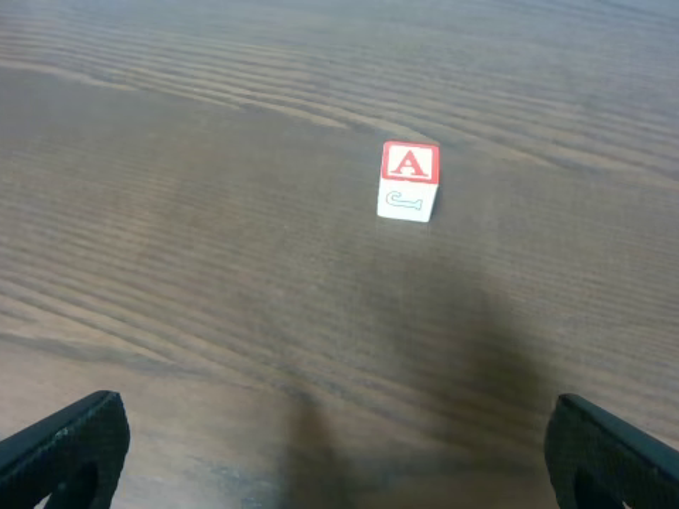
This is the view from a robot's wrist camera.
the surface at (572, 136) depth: 30 cm.
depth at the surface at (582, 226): 26 cm.
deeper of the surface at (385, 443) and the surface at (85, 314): The surface at (85, 314).
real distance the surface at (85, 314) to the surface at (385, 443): 16 cm.
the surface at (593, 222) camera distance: 26 cm.
